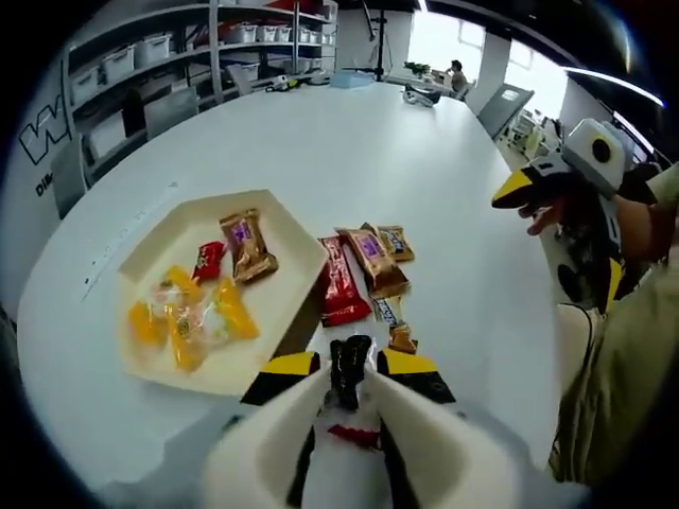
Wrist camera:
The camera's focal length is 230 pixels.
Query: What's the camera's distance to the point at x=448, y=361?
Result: 14.5 cm, roughly.
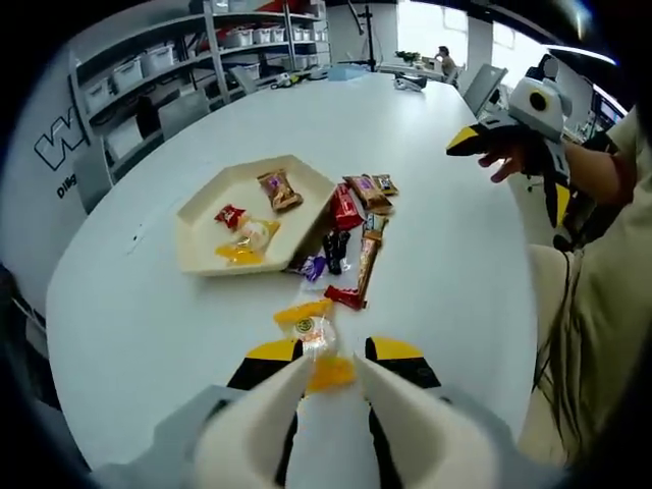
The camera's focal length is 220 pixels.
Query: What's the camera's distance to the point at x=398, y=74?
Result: 78.7 cm, roughly.
